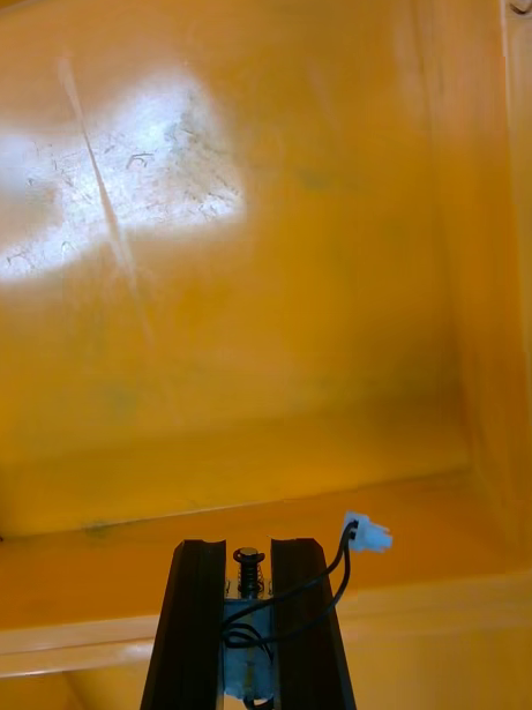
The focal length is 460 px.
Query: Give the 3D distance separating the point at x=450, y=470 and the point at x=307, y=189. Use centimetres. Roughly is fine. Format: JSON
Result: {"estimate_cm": 17}
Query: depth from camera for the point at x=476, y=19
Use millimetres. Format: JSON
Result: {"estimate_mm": 137}
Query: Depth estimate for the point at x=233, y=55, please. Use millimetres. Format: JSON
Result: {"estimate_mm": 187}
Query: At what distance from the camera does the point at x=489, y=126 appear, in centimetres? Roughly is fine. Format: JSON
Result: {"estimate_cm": 14}
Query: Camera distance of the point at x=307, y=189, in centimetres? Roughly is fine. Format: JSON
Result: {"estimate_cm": 20}
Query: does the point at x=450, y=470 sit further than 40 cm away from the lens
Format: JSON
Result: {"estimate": false}
